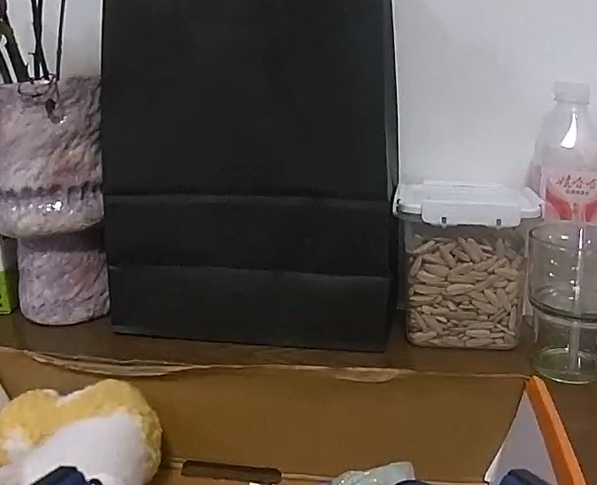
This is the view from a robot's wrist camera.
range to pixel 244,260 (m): 0.524
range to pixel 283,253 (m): 0.514
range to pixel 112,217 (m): 0.546
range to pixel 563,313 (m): 0.451
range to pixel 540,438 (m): 0.256
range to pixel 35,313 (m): 0.591
